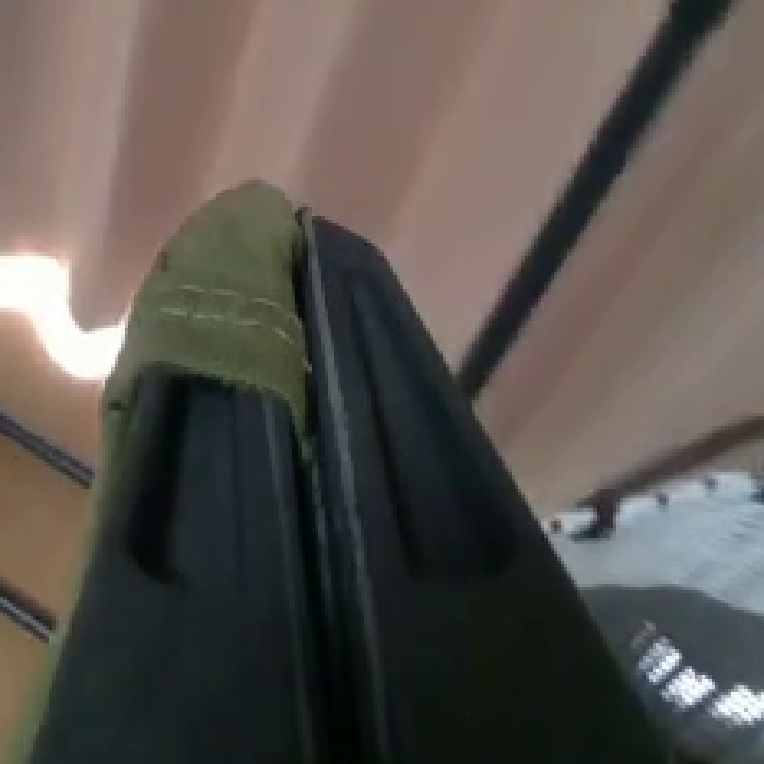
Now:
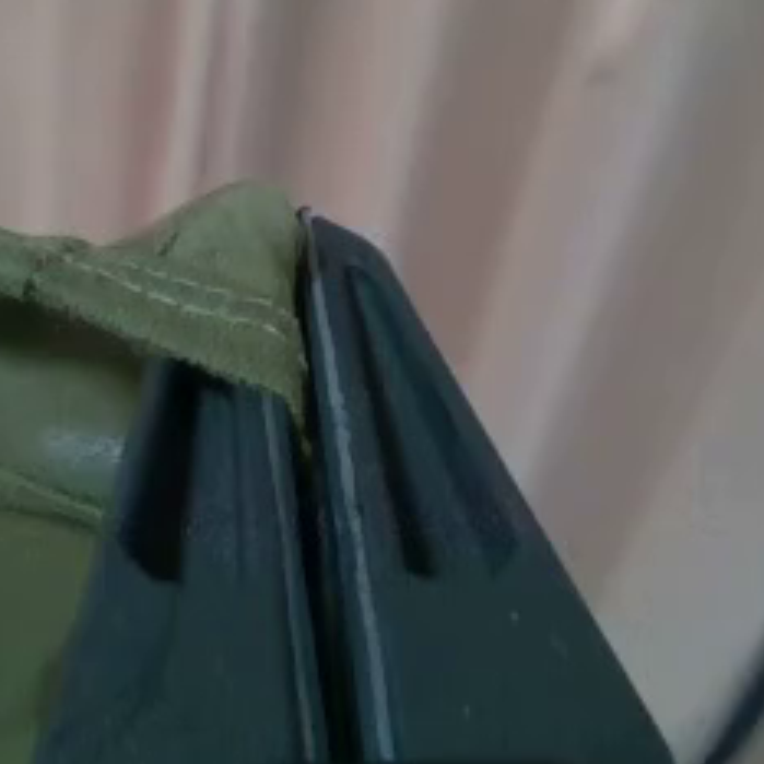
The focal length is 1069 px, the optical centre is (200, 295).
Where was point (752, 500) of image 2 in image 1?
[500, 186]
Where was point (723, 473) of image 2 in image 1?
[475, 161]
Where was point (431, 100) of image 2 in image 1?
out of view
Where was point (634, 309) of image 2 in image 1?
out of view
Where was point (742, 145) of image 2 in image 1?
out of view
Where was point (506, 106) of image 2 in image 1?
out of view
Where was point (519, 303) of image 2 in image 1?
out of view
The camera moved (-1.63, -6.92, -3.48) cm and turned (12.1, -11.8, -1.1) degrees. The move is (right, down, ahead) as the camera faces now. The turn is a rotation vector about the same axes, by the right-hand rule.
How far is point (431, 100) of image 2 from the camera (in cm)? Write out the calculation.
In image 1: out of view, so can't triangulate
Depth by eye ≈ 85.2 cm
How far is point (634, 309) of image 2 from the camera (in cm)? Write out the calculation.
In image 1: out of view, so can't triangulate
Depth by eye ≈ 84.8 cm
